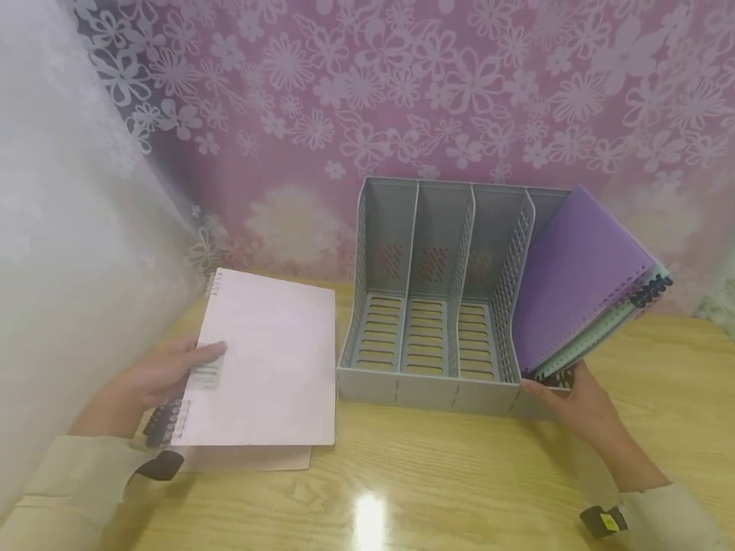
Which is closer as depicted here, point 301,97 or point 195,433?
point 195,433

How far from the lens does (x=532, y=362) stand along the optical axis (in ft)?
1.614

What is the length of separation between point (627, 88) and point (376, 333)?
20.95 inches

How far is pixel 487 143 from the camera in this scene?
526mm

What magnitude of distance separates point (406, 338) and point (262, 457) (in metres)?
0.287

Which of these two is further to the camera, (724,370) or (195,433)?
(724,370)

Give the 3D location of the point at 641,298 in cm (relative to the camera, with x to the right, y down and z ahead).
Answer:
(28.9, 2.7, 36.7)

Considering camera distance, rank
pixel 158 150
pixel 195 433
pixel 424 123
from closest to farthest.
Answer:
pixel 195 433 → pixel 424 123 → pixel 158 150

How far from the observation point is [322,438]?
461mm

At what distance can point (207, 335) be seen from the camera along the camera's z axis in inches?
19.31

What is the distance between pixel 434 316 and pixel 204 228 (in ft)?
1.526

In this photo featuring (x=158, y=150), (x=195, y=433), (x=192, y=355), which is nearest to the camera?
(x=195, y=433)

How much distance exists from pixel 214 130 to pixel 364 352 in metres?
0.454

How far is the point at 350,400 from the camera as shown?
1.769 feet

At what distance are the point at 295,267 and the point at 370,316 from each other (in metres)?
0.209

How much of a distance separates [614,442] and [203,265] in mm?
701

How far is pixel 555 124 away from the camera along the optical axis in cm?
49.6

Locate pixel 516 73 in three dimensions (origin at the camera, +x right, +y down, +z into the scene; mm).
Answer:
(191, -286, 457)

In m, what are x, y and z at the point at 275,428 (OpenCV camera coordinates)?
(-0.108, 0.203, 0.449)

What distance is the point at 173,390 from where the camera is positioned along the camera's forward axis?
0.432 m

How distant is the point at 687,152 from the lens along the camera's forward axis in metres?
0.491

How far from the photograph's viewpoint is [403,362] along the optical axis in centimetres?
58.7
